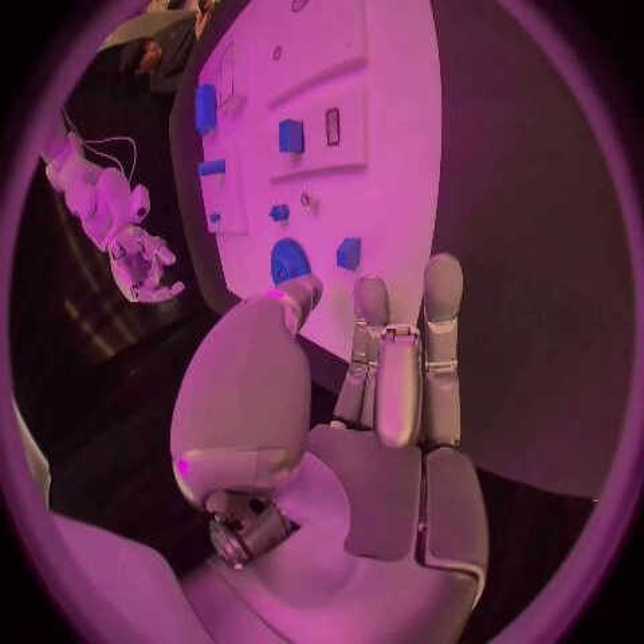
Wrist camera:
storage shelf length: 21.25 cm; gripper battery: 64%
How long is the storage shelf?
The storage shelf is 21.25 cm long.
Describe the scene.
A robot hand reaches toward a pale table under a pinkish-purple tint. Several blue pieces and flat pale boards sit on the table. Another robotic hand and arm are visible on the left, and a person appears in the upper left background.
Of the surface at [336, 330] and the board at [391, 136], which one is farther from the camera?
surface at [336, 330]
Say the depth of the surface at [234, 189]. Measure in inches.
8.8
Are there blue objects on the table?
Yes, several blue objects are on the table.
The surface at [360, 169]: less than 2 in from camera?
No.
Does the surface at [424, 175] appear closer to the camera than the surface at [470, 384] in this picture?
Yes.
